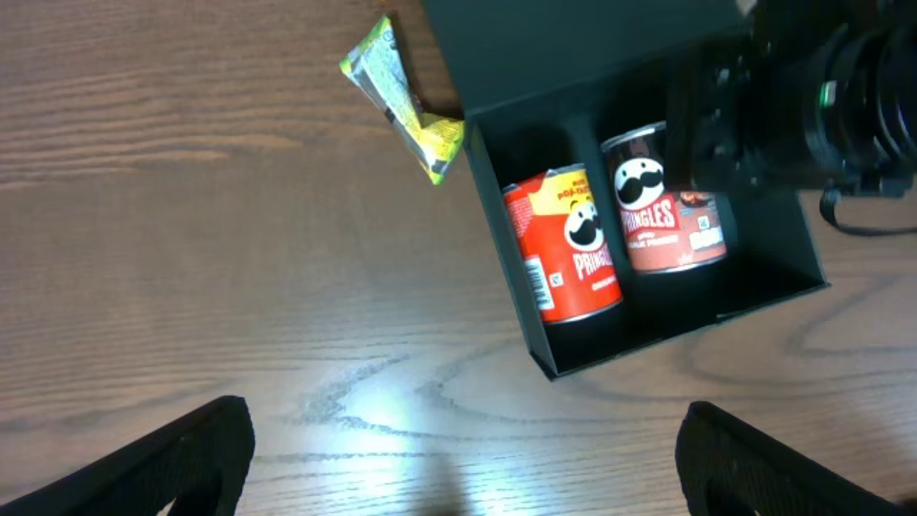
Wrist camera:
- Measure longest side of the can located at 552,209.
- about 10.0 centimetres
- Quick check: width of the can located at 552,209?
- about 5.7 centimetres
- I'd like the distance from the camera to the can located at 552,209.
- about 31.1 centimetres
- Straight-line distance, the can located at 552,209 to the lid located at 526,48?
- about 11.2 centimetres
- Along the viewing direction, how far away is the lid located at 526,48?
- about 31.5 centimetres
